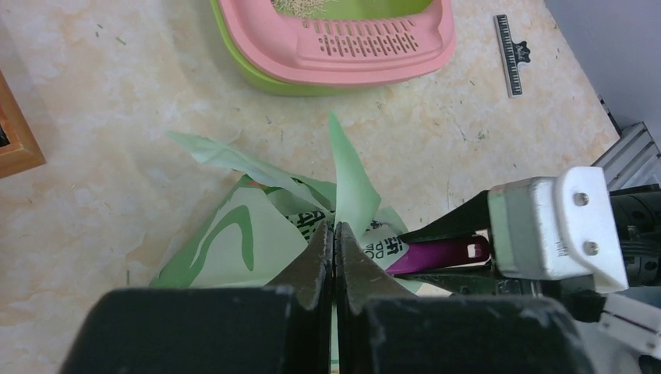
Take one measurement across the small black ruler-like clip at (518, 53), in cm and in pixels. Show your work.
True size ≈ 4.6 cm
Edge pixels: (502, 57), (529, 51)
Apparent size = sqrt((529 - 502)^2 + (57 - 51)^2) = 28 px
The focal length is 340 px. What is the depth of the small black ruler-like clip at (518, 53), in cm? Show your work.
Depth = focal length * true size / apparent size = 340 * 4.6 / 28 = 55.9 cm
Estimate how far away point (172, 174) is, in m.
0.352
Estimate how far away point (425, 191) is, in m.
0.461
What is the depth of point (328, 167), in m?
0.416
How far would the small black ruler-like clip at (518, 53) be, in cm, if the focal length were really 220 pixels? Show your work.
Depth = focal length * true size / apparent size = 220 * 4.6 / 28 = 36.1 cm
